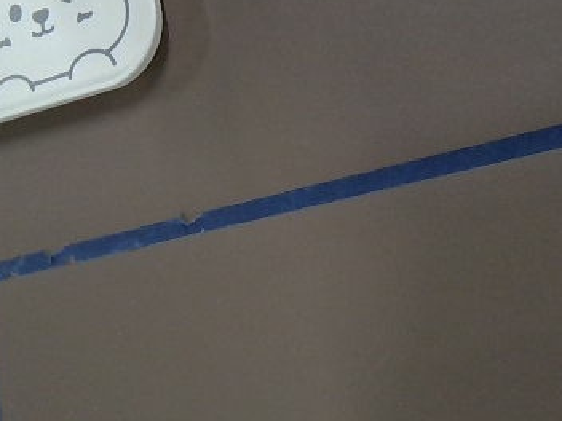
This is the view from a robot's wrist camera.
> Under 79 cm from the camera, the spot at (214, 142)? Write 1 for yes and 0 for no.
1
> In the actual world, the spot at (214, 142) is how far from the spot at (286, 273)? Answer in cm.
around 7.3 cm
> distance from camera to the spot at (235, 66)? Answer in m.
around 0.360 m
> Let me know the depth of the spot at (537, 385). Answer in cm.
around 30.9 cm
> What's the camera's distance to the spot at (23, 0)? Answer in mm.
around 405 mm
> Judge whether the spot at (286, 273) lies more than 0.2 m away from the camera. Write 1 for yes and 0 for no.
1
